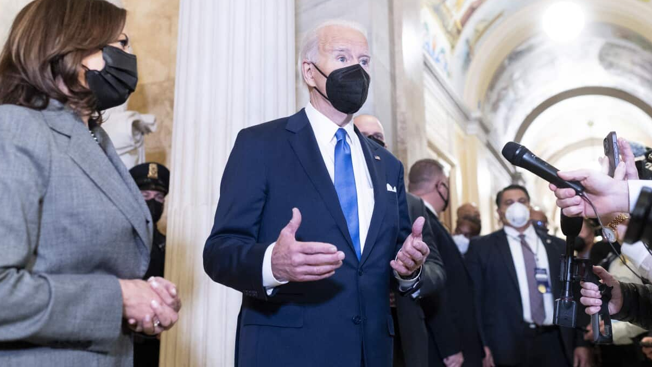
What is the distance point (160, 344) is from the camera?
378cm

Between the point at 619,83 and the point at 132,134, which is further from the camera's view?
the point at 619,83

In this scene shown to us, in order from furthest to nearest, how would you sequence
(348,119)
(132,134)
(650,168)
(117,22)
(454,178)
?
1. (454,178)
2. (132,134)
3. (650,168)
4. (348,119)
5. (117,22)

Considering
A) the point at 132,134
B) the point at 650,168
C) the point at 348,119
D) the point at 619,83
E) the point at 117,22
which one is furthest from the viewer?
the point at 619,83

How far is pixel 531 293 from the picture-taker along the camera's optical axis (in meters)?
5.31

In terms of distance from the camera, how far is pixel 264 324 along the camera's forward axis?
2245 mm

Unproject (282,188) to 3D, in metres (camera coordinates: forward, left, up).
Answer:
(2.40, 0.16, -0.02)

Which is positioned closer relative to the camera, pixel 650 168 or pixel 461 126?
pixel 650 168

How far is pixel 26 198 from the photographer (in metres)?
1.73

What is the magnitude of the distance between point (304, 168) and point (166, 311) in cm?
79

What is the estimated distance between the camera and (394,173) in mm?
2755

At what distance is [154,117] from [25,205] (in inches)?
128

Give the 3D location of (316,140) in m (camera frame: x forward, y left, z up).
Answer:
(2.56, 0.04, 0.17)

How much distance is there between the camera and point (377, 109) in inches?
194

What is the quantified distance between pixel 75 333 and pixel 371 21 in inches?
146

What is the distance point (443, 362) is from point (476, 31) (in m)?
12.1

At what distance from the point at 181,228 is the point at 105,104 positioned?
164cm

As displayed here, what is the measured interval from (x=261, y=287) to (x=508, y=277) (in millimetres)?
3691

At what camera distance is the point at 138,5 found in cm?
589

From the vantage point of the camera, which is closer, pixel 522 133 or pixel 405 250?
pixel 405 250

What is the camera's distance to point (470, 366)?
4.43 meters

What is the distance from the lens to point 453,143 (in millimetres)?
14254

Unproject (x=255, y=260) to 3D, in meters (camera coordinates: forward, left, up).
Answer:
(2.13, 0.23, -0.25)
